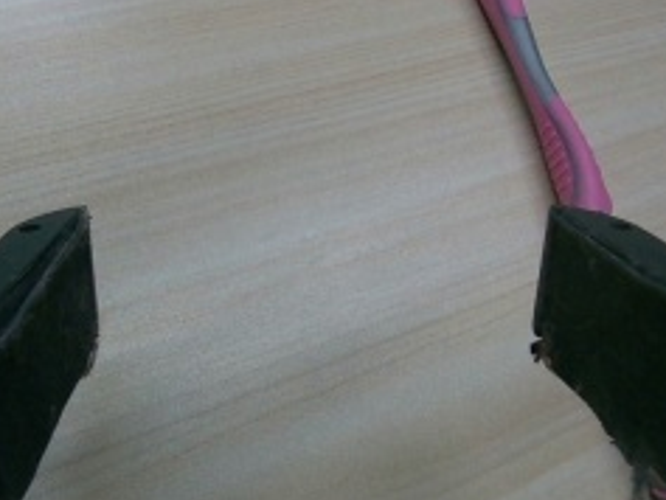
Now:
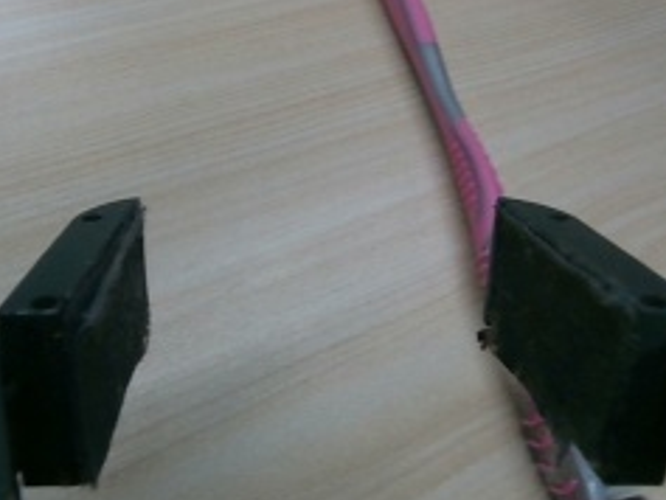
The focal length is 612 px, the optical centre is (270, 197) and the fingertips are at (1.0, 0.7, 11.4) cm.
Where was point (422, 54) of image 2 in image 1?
[511, 29]
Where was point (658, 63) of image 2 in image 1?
out of view
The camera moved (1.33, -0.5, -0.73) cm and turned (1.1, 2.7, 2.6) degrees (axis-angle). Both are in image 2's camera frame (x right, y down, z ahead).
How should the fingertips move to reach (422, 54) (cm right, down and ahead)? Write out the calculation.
Match in image 1: (511, 29)
Lens distortion: small
Without the rotation = (511, 29) rotated by (-1.1, -2.7, -2.6) degrees = (470, 34)
Parallax in x = 470 - 422 = 48 px
Pixels from centre = 470 - 270 = 200 px
Depth = (focal length * move right - pixels from centre * move ahead) / parallax = (612 * 1.33 - 200 * (-0.73)) / 48 = (813.96 - (-146)) / 48 = 959.96 / 48 = 20.0 cm
Right of the camera = (x - centre x) * depth / focal length = (422 - 270) * 20.0 / 612 = 5.0 cm
Down from the camera = (y - centre y) * depth / focal length = (54 - 197) * 20.0 / 612 = -4.7 cm
From the fingertips = (right, down, depth) - fingertips = (5.0, -4.7, 20.0) - (1.0, 0.7, 11.4) = (4.0, -5.4, 8.6) cm
Between the fingers? no
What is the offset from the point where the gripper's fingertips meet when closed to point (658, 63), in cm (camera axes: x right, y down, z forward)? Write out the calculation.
Match in image 1: out of view, so can't triangulate
Depth by eye ~ 23.1 cm
Right of the camera ~ 14.8 cm
Down from the camera ~ -5.1 cm
From the fingertips = (right, down, depth) - fingertips = (14.8, -5.1, 23.1) - (1.0, 0.7, 11.4) = (13.8, -5.8, 11.7) cm
Between the fingers? no
